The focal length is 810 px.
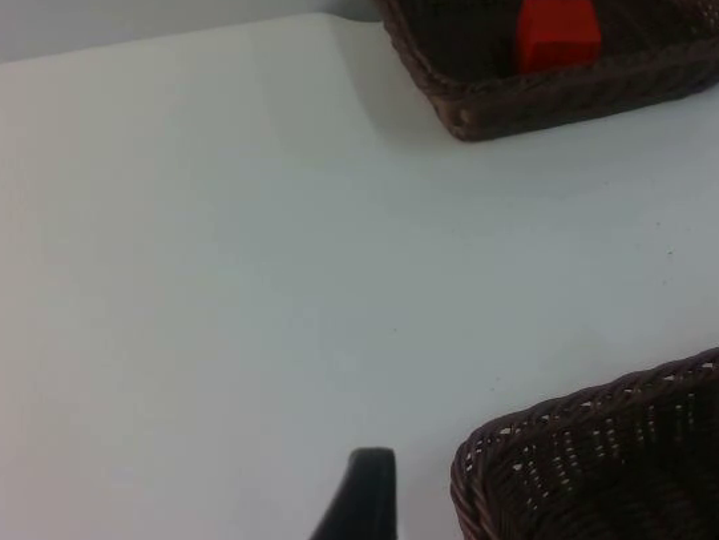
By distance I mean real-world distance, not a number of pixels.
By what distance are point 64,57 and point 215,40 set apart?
122 mm

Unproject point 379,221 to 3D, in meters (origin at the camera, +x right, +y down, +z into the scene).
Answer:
(0.014, -0.034, 0.564)

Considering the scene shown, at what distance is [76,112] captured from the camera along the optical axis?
2.074 ft

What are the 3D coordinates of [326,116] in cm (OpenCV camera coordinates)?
(-2.6, -11.8, 62.9)

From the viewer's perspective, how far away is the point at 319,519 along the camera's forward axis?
0.435 m

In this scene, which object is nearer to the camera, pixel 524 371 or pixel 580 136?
pixel 524 371

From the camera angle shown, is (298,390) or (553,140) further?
(553,140)

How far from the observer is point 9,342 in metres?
0.505

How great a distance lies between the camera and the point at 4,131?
62.0 cm

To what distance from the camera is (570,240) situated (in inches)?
21.72

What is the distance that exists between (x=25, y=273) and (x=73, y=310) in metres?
0.047

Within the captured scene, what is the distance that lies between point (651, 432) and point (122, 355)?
30.8 centimetres

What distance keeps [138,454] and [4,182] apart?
0.803 feet

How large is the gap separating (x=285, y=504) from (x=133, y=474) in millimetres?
86

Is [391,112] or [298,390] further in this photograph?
[391,112]

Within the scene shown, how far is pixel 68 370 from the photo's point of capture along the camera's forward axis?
493 millimetres

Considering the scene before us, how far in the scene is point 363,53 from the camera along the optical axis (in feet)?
2.212

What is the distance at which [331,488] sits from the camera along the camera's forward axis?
44.6 centimetres

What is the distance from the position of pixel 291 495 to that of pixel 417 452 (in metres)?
0.074

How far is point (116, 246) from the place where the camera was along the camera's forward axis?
1.809ft

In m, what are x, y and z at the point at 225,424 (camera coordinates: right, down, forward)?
(-0.077, 0.089, 0.470)

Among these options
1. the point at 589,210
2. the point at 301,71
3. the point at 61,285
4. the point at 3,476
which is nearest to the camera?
the point at 3,476

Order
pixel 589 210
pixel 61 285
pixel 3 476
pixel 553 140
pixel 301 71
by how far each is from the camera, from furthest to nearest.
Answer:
pixel 301 71, pixel 553 140, pixel 589 210, pixel 61 285, pixel 3 476
